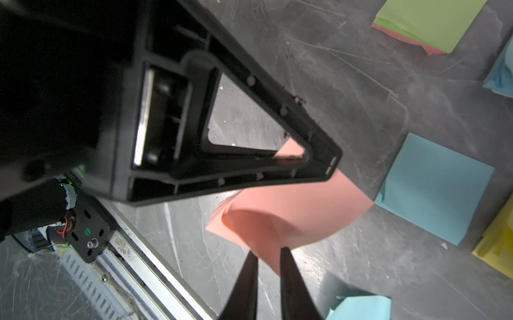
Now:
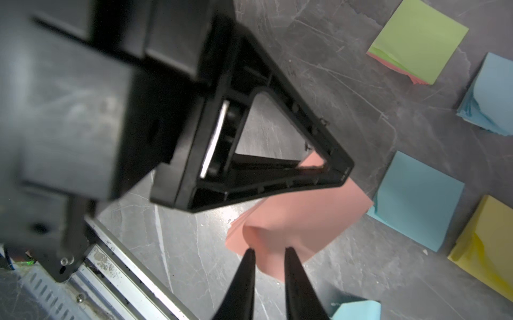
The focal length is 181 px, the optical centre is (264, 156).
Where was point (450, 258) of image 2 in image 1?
[474, 253]
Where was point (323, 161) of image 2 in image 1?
moved
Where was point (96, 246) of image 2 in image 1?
[116, 232]
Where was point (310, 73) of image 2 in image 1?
[309, 54]
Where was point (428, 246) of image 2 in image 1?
[447, 239]
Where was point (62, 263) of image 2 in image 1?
[89, 246]
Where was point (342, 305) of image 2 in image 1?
[347, 298]
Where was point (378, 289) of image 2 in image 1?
[388, 284]
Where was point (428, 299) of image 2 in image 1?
[448, 298]
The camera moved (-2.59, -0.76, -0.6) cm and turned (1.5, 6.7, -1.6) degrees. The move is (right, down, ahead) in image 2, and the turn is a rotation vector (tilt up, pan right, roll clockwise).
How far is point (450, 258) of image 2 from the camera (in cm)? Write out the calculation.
Match in image 1: (474, 253)
Lens distortion: small, but non-square pixels can throw off triangulation
Depth ≈ 19.3 cm
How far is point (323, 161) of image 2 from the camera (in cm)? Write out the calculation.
Match in image 1: it moved, so can't triangulate
Depth ≈ 9.5 cm
